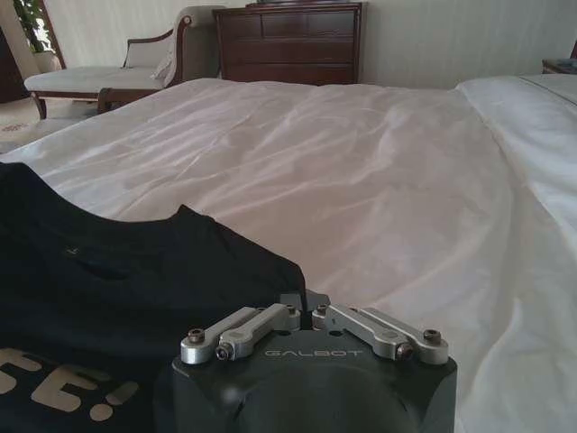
### Work out how far the surface at x=460, y=240 is from the camera's viewpoint.
48 cm

### The surface at x=324, y=96 is how far from the camera?
121 cm

### 500 cm: is the surface at x=494, y=52 farther than that from the camera? Return a boolean.
false

### How far back from the lens is the surface at x=345, y=34?
258 cm

### Say the depth of the surface at x=224, y=31.
281 cm

### what depth is the surface at x=520, y=28 at
267 cm

### The surface at x=345, y=34 from the surface at x=460, y=240, distance?
252 cm

